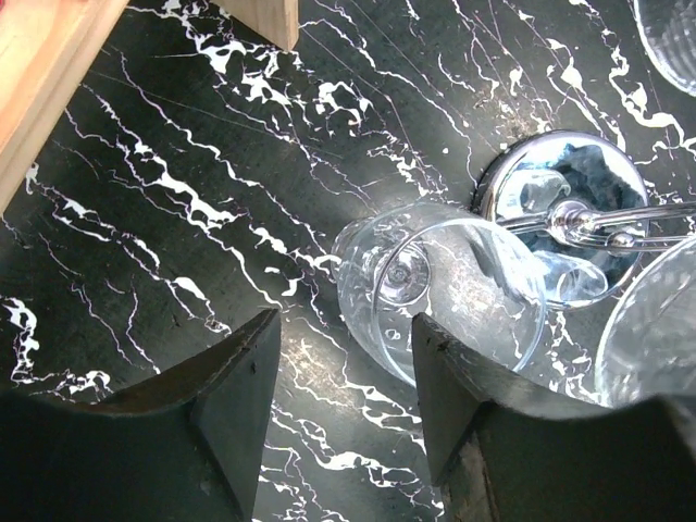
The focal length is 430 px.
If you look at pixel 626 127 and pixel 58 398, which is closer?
pixel 58 398

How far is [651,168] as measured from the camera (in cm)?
35.7

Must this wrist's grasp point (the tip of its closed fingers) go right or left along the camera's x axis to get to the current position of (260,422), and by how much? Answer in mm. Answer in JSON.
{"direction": "left", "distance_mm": 22}

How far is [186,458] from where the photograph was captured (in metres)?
0.06

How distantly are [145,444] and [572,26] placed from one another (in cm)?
41.3

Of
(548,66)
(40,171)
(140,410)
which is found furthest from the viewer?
(548,66)

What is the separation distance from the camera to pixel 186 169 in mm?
319

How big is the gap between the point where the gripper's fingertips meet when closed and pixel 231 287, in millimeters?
203

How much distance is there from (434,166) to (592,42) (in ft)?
0.54

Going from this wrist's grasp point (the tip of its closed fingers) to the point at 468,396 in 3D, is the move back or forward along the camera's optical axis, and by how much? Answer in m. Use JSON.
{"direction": "back", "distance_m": 0.071}

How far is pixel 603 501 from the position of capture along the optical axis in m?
0.04

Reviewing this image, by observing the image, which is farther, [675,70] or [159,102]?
[675,70]

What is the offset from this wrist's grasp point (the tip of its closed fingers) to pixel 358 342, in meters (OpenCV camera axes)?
(0.009, 0.042, 0.191)

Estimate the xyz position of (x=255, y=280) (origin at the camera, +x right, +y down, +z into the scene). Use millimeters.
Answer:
(-74, 12, 332)

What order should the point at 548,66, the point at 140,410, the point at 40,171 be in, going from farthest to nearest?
1. the point at 548,66
2. the point at 40,171
3. the point at 140,410

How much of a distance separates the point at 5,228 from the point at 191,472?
13.42 inches

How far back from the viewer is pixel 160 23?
308 millimetres

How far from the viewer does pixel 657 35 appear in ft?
1.13

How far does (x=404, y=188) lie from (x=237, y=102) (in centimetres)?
14.3

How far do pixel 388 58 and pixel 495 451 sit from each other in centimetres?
32.3

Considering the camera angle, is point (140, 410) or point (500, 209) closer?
point (140, 410)

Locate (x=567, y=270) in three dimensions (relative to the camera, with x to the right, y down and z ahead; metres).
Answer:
(0.175, 0.004, 0.340)

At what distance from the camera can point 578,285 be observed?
0.34m

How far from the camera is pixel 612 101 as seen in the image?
0.35m

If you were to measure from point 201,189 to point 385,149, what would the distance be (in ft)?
0.48

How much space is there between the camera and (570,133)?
0.33 metres

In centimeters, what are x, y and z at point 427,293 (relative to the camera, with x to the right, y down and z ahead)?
(4.4, 1.6, 24.1)
